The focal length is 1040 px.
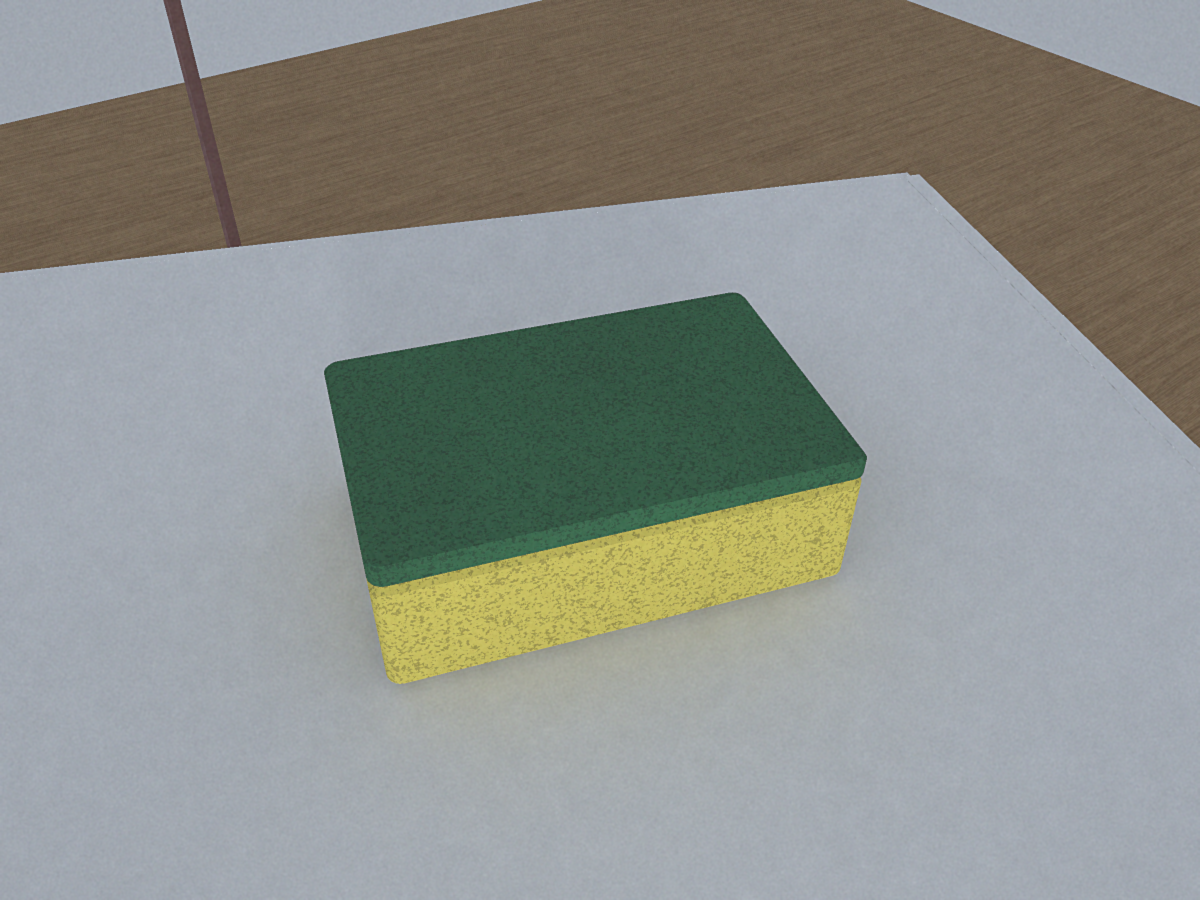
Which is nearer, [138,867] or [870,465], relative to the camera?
[138,867]

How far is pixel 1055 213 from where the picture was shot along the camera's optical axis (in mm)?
3646

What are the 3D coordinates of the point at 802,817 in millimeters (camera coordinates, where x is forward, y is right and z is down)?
(211, 41, 75)

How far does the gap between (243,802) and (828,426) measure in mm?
151

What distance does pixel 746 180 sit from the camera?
3.810 m

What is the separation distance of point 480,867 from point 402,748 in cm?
3.2

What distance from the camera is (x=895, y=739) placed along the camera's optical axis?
0.225 metres

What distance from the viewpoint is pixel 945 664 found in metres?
0.240

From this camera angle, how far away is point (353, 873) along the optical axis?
20.1 centimetres

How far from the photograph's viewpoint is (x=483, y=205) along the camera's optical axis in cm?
364.9

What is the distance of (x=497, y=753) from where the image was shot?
0.726ft

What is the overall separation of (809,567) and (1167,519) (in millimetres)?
103

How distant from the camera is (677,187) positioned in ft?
12.348

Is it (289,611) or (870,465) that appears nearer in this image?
(289,611)

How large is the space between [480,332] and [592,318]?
0.241 feet

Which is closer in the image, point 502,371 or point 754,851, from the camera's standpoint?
point 754,851

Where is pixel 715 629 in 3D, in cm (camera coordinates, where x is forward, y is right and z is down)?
(24.7, 2.7, 4.3)
